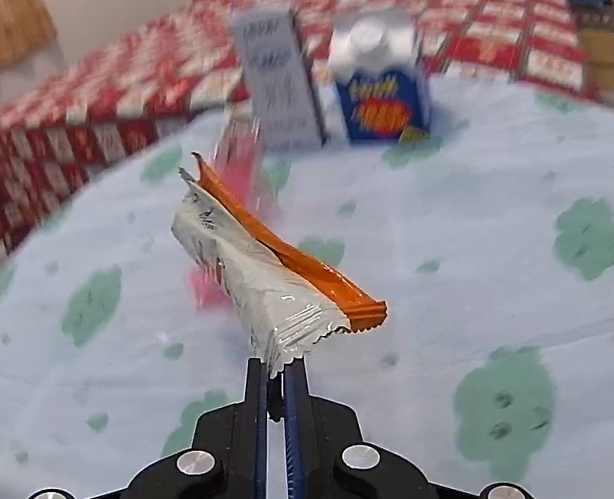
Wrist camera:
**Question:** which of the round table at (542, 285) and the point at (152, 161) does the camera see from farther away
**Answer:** the point at (152, 161)

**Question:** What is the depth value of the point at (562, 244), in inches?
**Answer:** 10 inches

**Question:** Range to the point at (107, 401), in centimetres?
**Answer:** 24 centimetres

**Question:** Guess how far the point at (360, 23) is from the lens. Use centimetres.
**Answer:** 36 centimetres

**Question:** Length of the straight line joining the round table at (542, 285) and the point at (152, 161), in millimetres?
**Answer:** 389 millimetres

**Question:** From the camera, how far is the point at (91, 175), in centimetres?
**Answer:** 99 centimetres

